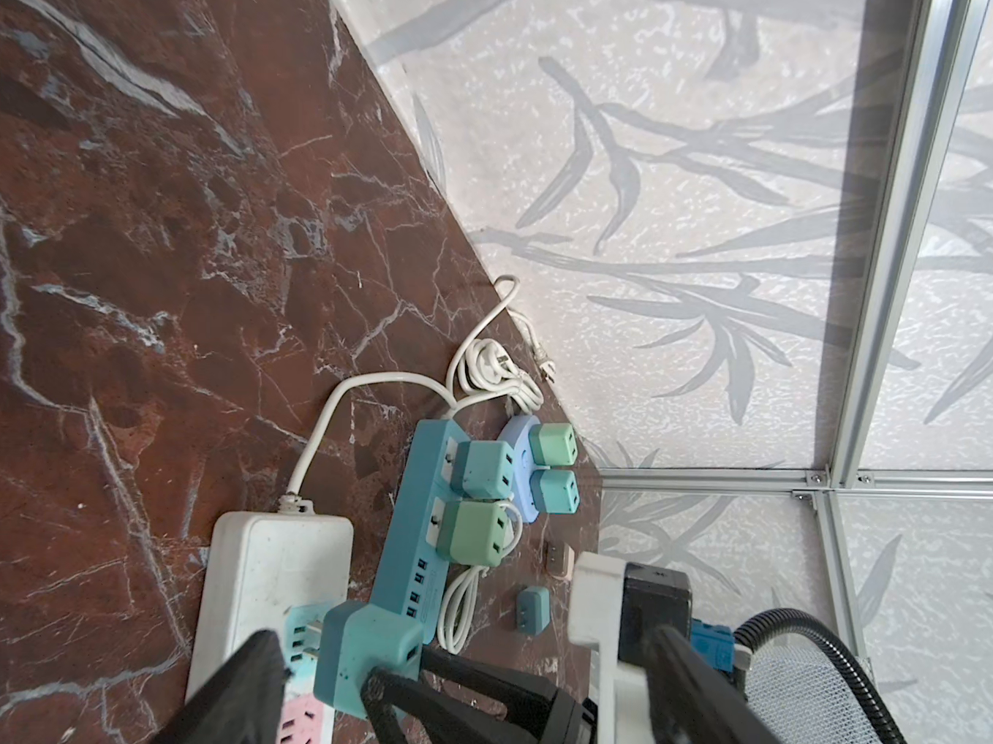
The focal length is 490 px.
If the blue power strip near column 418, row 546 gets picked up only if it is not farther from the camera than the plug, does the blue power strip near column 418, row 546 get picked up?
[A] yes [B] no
[B]
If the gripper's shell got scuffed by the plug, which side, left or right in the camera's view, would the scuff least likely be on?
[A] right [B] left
[A]
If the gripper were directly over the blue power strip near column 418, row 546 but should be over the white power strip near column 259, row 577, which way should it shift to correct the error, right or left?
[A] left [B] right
[A]
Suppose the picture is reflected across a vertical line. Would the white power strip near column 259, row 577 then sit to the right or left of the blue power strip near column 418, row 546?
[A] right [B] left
[A]
